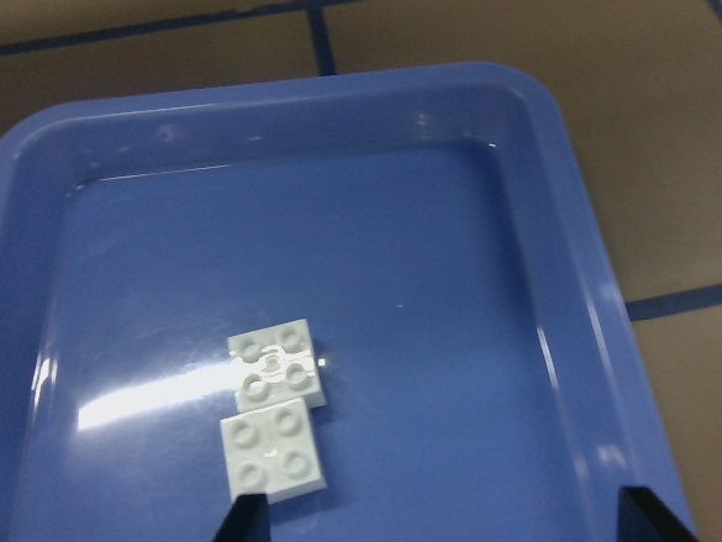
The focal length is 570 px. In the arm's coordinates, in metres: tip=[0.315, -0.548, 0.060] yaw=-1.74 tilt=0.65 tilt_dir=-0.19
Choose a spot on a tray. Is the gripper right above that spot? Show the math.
Tray: at (401, 209)
Going straight down, the gripper lands at: (429, 538)
Error right in the image ≈ -0.008 m
Error up in the image ≈ 0.149 m
Image right, in the arm's axes = (cos(yaw), sin(yaw)) = (cos(-1.74), sin(-1.74)) = (-0.168, -0.986)
Image up, in the arm's axes = (-sin(yaw), cos(yaw)) = (0.986, -0.168)
Move = error right × image right + error up × image up = -0.008 × (-0.168, -0.986) + 0.149 × (0.986, -0.168) = (0.148, -0.017) m
Target = tip + move = (0.315, -0.548) + (0.148, -0.017) = (0.463, -0.565) m
Length of the move = √(0.148² + (-0.017)²) = 0.149 m
Lined up (within 0.02 m)? 0.149 ≥ 0.02, so no
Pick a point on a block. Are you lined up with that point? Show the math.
Block: at (273, 459)
Going straight down, the gripper lands at: (429, 538)
Error right in the image ≈ -0.057 m
Error up in the image ≈ 0.025 m
Image right, in the arm's axes = (cos(yaw), sin(yaw)) = (cos(-1.74), sin(-1.74)) = (-0.168, -0.986)
Image up, in the arm's axes = (-sin(yaw), cos(yaw)) = (0.986, -0.168)
Move = error right × image right + error up × image up = -0.057 × (-0.168, -0.986) + 0.025 × (0.986, -0.168) = (0.034, 0.052) m
Target = tip + move = (0.315, -0.548) + (0.034, 0.052) = (0.349, -0.496) m
Length of the move = √(0.034² + 0.052²) = 0.062 m
Lined up (within 0.02 m)? 0.062 ≥ 0.02, so no
